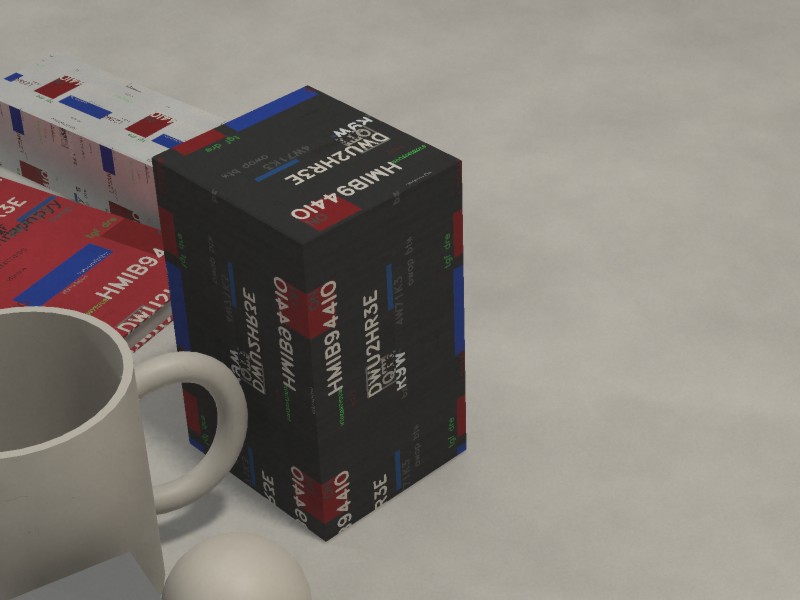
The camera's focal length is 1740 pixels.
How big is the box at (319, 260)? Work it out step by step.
Physical size ≈ 14.9 cm
Opposite edges: (297, 90), (354, 522)
Size in the image = sqrt((354 - 297)^2 + (522 - 90)^2) = 436 px
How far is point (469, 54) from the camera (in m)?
0.886
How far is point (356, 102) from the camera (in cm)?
84.8
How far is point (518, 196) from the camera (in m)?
0.772
